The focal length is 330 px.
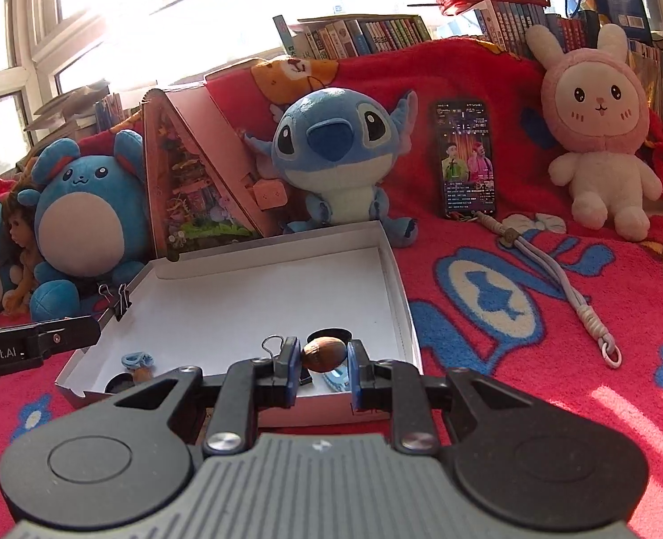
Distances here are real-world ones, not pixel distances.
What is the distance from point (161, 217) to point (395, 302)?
0.325 metres

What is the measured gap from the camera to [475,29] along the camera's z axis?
36.6 cm

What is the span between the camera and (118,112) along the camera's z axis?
42.9 centimetres

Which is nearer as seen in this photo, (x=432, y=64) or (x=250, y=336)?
(x=250, y=336)

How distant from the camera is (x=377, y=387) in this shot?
92 millimetres

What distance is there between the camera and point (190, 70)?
23.35 inches

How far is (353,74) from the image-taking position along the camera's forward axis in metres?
0.410

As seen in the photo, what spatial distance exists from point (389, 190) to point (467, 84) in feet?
0.633

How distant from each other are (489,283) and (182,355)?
0.293m

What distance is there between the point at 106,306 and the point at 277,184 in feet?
0.959

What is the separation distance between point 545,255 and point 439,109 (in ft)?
0.800

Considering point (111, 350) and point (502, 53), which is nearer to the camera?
point (111, 350)

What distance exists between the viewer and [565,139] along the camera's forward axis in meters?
0.341

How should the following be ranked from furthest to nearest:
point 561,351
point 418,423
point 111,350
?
point 111,350 → point 561,351 → point 418,423

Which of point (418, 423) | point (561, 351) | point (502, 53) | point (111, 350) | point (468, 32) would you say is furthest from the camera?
point (468, 32)

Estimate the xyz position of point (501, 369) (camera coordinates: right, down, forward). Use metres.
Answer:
(0.121, 0.072, 0.207)

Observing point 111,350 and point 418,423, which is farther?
point 111,350

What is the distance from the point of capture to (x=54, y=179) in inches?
13.88

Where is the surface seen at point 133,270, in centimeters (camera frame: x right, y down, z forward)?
(-28.2, 0.2, 41.6)

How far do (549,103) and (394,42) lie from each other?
251 millimetres

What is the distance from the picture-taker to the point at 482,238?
367 mm

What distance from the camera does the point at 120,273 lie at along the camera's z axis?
411 millimetres

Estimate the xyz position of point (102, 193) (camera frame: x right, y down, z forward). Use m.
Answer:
(-0.309, -0.103, 0.363)
